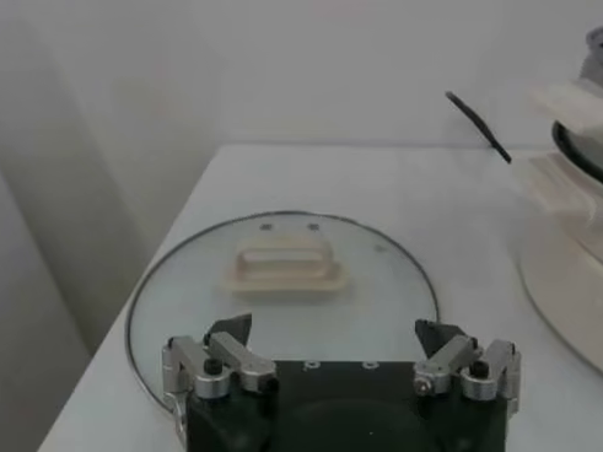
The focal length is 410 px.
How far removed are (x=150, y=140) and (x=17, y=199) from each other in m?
0.293

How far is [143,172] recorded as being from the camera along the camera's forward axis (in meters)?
0.704

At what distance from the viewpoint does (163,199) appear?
732mm

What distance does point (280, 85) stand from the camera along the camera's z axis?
0.613 metres

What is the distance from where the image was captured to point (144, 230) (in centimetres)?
77.1

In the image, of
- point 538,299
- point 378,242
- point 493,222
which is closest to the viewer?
point 538,299

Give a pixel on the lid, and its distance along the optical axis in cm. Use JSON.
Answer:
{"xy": [283, 262], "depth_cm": 36.2}

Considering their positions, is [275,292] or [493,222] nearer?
[275,292]

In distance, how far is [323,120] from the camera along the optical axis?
643mm

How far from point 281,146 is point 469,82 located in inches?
11.93

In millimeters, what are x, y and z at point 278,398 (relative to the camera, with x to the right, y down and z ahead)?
(-8, 59, 137)

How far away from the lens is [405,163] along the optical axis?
60.9 centimetres

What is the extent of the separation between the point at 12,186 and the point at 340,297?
2.183 ft

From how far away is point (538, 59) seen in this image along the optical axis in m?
0.575

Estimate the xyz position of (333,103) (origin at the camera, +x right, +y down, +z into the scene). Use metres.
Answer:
(0.050, -0.189, 0.626)

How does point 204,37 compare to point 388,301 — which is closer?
point 388,301

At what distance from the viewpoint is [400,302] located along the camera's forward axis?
375 mm

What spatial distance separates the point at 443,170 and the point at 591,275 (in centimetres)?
31.8
